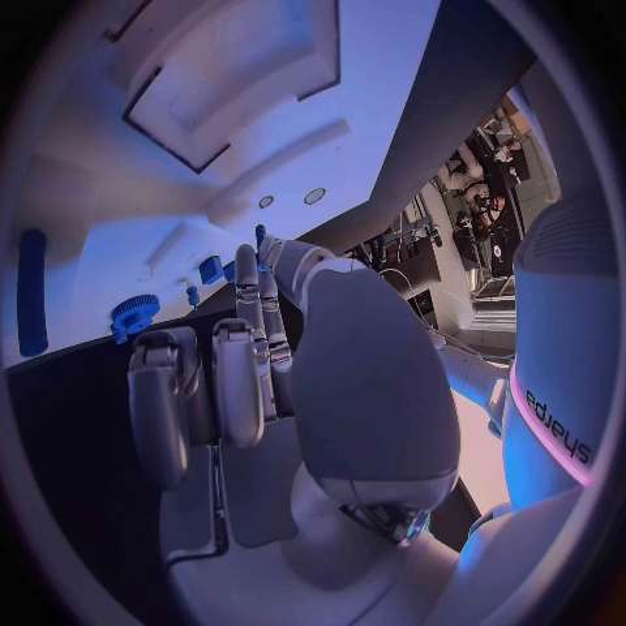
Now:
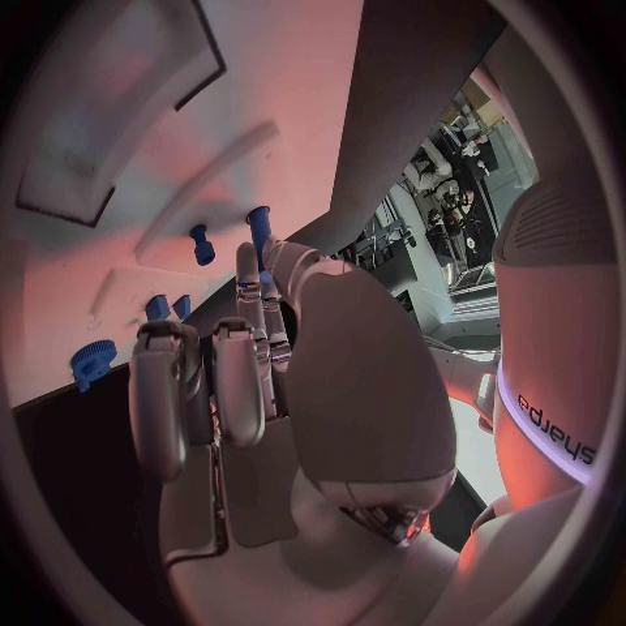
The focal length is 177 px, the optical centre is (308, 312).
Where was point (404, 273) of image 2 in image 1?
[428, 272]
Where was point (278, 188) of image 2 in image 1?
[336, 175]
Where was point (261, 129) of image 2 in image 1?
[337, 125]
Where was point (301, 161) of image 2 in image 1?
[359, 154]
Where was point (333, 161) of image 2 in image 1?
[382, 157]
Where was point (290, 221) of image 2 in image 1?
[336, 206]
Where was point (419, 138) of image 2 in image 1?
[456, 143]
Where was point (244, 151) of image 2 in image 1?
[321, 140]
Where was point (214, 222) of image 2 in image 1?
[281, 195]
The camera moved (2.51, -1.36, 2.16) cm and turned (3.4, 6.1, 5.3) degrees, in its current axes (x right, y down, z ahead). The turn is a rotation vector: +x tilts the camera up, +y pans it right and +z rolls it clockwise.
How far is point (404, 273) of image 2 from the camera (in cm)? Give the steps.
Match in image 1: (428, 272)
Lens distortion: too large to triangulate
Depth by eye: about 136.1 cm
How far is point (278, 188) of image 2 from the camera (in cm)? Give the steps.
Match in image 1: (336, 175)
Lens distortion: too large to triangulate
Depth by eye: about 12.5 cm
